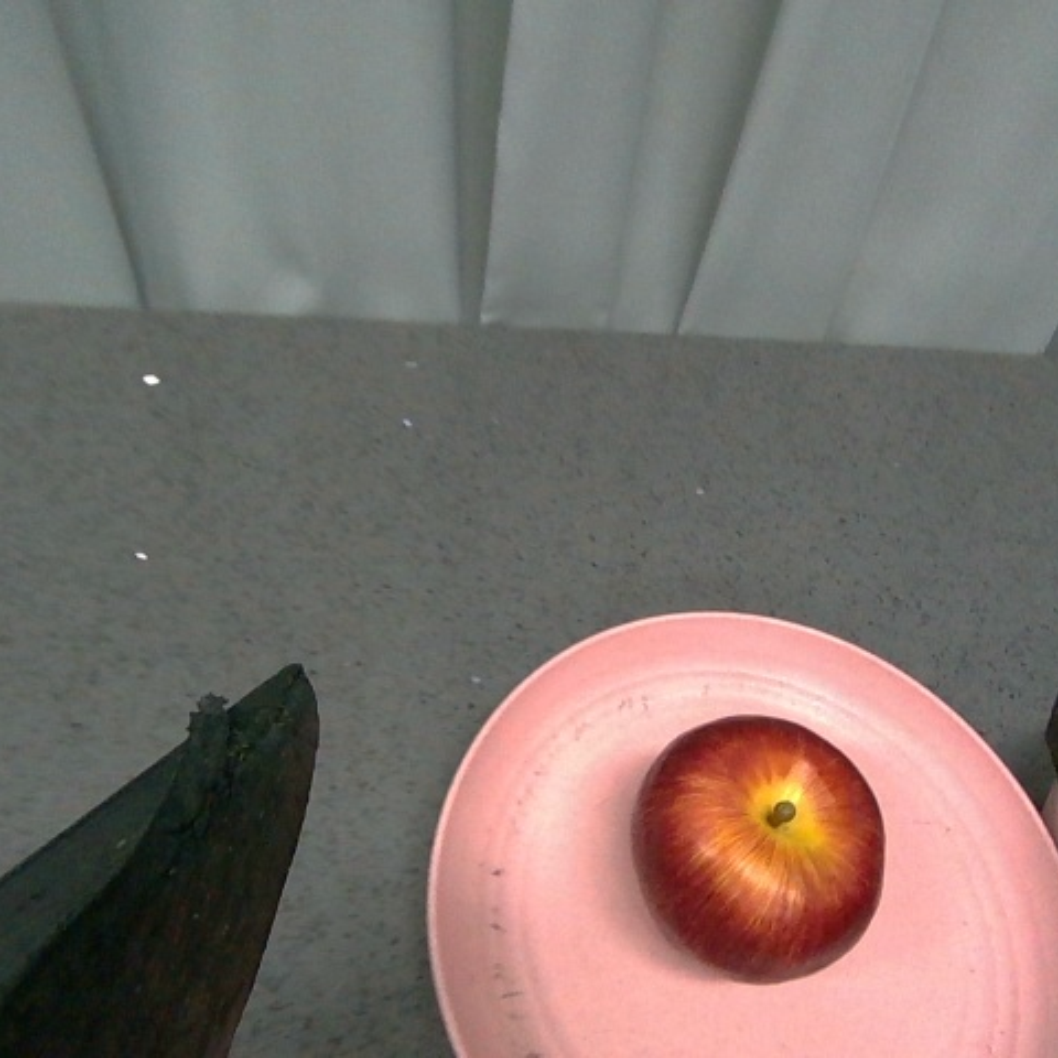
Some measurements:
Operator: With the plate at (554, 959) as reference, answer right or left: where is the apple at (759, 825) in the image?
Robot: right
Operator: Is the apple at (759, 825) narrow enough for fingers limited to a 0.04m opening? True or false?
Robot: false
